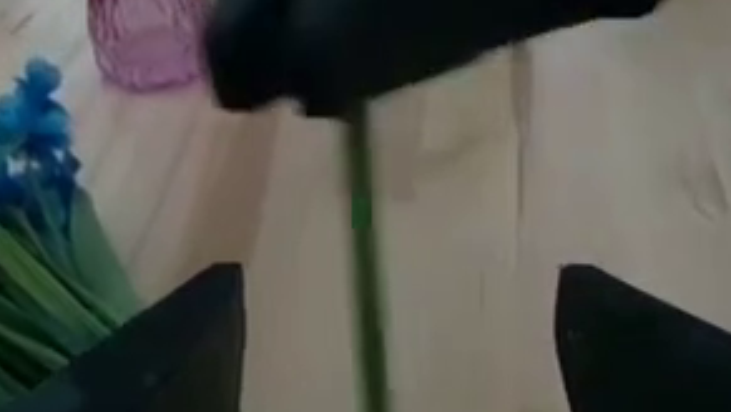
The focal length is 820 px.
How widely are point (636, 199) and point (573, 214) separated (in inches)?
1.22

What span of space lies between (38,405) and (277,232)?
0.958ft

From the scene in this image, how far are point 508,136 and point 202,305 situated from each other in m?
0.33

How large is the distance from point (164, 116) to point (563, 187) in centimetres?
20.5

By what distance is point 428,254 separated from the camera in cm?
34.7

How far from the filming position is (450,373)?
0.994 ft

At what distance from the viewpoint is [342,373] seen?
0.30 m

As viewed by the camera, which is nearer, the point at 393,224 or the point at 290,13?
the point at 290,13

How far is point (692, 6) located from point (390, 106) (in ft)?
0.69

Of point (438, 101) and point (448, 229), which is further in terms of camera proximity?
point (438, 101)

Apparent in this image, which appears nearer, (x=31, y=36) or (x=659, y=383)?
(x=659, y=383)

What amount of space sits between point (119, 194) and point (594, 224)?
0.708 ft

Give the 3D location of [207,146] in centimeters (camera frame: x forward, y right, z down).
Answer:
(40.3, -7.9, -3.0)

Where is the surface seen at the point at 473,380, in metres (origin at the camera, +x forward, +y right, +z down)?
(0.301, 0.039, 0.063)

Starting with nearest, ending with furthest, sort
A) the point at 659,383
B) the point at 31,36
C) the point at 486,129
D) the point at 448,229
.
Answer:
the point at 659,383, the point at 448,229, the point at 486,129, the point at 31,36

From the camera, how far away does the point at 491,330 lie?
317mm

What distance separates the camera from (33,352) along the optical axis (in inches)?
10.46

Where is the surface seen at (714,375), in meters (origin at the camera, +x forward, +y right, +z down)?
(0.075, 0.031, 0.015)

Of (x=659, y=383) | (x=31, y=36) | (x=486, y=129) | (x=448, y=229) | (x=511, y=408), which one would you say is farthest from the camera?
(x=31, y=36)

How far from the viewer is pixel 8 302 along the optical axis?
0.912ft

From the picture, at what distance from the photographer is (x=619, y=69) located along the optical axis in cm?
44.4

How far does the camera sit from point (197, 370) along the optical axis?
80 millimetres

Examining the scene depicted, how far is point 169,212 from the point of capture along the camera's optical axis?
0.37 metres
